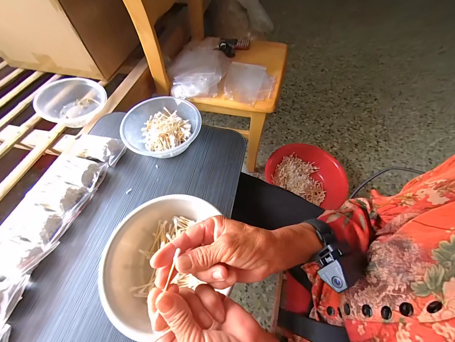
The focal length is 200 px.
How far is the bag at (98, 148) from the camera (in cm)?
44.8
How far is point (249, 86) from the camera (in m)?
0.690
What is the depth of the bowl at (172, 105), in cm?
47.0
